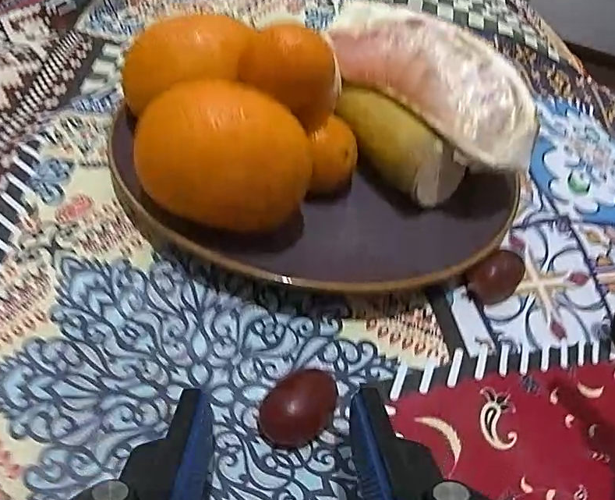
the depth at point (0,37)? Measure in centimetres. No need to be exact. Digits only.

25

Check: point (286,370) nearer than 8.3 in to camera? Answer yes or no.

Yes.

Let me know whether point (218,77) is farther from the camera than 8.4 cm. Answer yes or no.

Yes.

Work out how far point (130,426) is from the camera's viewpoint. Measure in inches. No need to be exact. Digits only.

5

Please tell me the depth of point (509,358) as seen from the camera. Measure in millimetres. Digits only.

162

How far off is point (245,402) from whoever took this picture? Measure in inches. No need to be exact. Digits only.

6

